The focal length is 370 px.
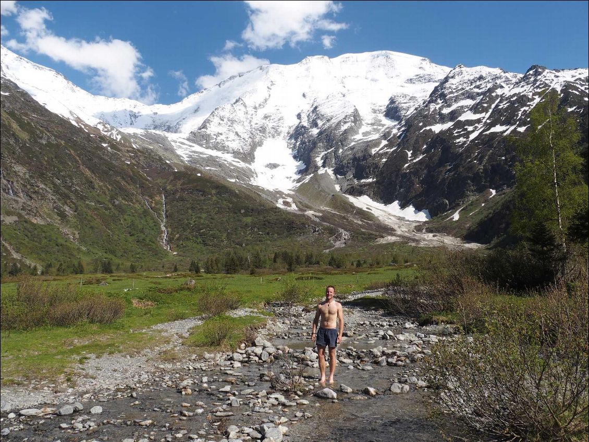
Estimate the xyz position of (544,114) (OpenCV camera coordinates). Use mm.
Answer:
(18586, -7907, 27156)

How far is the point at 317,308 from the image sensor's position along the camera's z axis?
1341 centimetres

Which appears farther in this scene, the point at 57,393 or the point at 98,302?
the point at 98,302

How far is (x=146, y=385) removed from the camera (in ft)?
48.3

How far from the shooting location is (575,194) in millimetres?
24844

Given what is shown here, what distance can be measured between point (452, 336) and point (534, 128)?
25.5 meters

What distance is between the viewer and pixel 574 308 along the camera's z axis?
745cm

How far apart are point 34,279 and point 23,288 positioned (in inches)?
80.5

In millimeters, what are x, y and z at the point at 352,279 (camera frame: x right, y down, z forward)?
(11091, 11240, 69688)

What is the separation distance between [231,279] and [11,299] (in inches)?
1903

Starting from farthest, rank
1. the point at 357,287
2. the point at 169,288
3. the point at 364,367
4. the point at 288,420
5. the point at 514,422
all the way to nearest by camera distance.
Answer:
the point at 357,287 > the point at 169,288 > the point at 364,367 > the point at 288,420 > the point at 514,422

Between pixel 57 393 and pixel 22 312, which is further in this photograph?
pixel 22 312

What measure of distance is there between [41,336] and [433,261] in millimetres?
25850

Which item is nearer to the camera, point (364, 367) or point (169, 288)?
point (364, 367)

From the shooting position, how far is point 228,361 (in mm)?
18469

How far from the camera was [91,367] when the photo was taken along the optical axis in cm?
1620

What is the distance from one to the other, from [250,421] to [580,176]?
88.4 feet

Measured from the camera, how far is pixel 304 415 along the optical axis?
36.1 ft

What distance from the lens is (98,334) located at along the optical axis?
21.8 m

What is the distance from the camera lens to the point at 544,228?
24.7m

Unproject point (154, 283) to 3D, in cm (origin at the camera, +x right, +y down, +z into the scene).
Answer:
(-2125, 950, 5544)

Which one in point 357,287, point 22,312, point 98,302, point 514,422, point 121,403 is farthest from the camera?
point 357,287

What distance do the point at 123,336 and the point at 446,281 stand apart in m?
21.9
